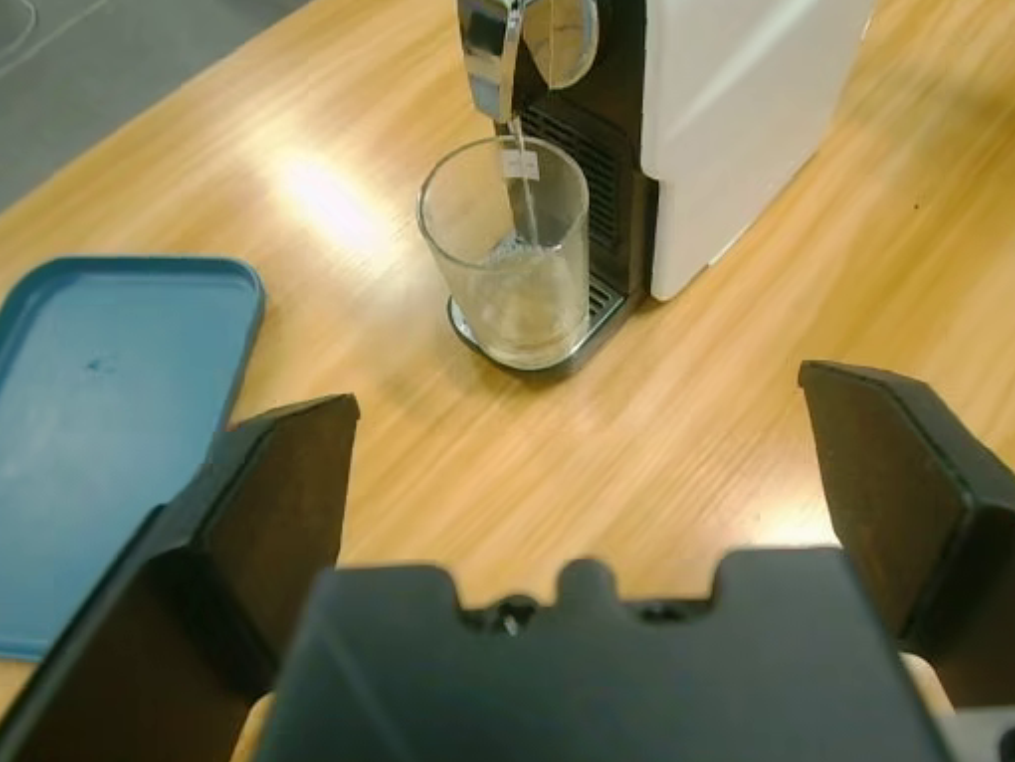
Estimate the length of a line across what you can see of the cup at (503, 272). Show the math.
Real size ≈ 10.4 cm
Endpoints: (503, 136), (503, 363)
Apparent size = 363 − 136 = 227 px
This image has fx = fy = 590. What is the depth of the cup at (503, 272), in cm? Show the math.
Depth = focal length × real size / apparent size = 590 × 10.4 / 227 = 27.0 cm
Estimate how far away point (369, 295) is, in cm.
36.5
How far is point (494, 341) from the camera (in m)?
0.297
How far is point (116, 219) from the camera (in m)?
0.399
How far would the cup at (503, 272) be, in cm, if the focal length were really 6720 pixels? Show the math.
Depth = focal length × real size / apparent size = 6720 × 10.4 / 227 = 307.9 cm
